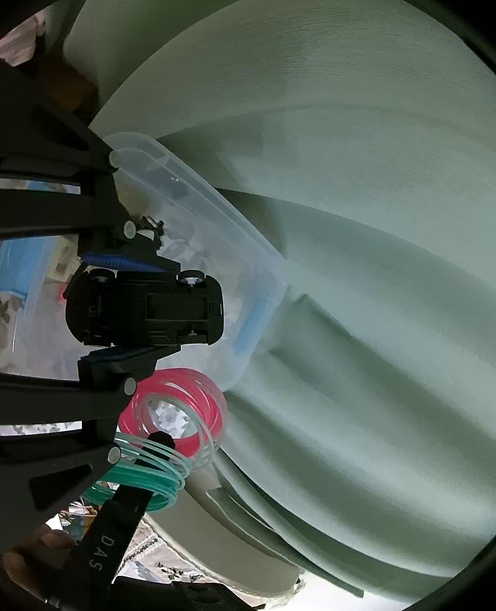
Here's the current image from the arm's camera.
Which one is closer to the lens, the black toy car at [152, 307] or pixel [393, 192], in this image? the black toy car at [152, 307]
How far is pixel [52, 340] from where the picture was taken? about 261 mm
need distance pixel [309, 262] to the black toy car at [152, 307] about 348 mm
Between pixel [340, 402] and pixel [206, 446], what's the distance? about 303 mm
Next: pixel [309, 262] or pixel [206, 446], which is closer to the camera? pixel [206, 446]
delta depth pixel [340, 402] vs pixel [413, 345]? about 69 mm
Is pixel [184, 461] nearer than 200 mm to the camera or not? yes
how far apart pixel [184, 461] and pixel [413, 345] about 353 mm
